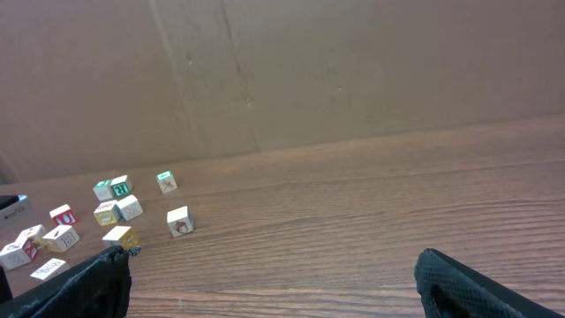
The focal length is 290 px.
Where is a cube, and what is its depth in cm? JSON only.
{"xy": [179, 220], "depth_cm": 41.7}
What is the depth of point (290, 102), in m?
0.60
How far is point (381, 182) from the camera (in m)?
0.45
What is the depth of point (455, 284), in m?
0.08
